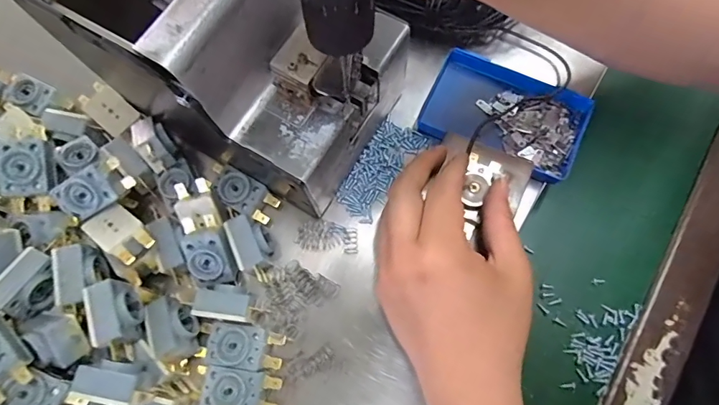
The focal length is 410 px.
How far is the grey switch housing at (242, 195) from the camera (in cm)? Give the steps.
Edges: (218, 173), (279, 207)
Real size ≈ 5.1 cm
Size in the image = √((279 − 218)² + (207 − 173)²) = 70 px
Depth = focal length × real size ÷ size in the image = 410 × 5.1 ÷ 70 = 29.9 cm
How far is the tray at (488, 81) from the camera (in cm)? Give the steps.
Edges: (432, 86), (580, 145)
Real size ≈ 12.5 cm
Size in the image = √((580 − 432)² + (145 − 86)²) = 159 px
Depth = focal length × real size ÷ size in the image = 410 × 12.5 ÷ 159 = 32.2 cm
